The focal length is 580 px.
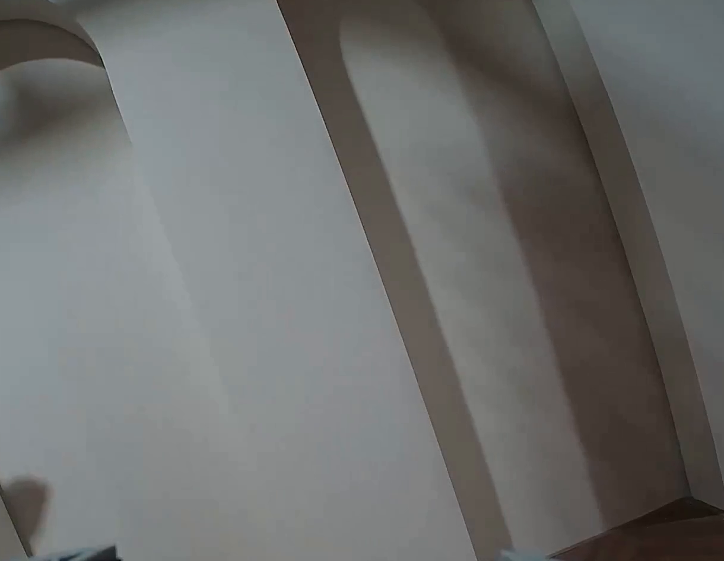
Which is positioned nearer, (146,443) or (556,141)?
(146,443)

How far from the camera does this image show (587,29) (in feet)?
5.62

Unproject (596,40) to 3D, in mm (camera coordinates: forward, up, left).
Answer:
(1713, 693, -670)

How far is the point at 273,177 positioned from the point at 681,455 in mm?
1537

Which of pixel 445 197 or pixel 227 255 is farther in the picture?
pixel 445 197

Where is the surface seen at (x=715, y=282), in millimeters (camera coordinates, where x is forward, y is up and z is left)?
(1686, 14, -1032)

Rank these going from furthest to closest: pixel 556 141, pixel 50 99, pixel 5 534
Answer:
pixel 556 141 → pixel 50 99 → pixel 5 534

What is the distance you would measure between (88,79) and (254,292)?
2.770 feet

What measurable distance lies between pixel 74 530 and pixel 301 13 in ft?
5.63

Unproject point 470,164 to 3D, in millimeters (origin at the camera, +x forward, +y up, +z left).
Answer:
(1831, 354, -332)

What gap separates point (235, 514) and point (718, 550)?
4.508ft

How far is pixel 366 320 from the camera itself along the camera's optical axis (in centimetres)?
155.1

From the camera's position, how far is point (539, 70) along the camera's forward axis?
1.89 metres

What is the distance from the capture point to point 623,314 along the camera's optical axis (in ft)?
6.04

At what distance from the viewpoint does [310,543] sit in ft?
4.83

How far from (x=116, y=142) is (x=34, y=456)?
97.6 centimetres

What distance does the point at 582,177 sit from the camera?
73.49 inches

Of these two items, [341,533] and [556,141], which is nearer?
[341,533]

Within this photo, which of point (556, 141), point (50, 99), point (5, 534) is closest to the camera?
point (5, 534)

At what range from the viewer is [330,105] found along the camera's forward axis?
5.900 ft

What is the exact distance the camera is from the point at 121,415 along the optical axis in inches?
63.74

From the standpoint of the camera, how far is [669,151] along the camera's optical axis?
1707mm

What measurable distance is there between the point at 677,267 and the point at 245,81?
129.9 cm
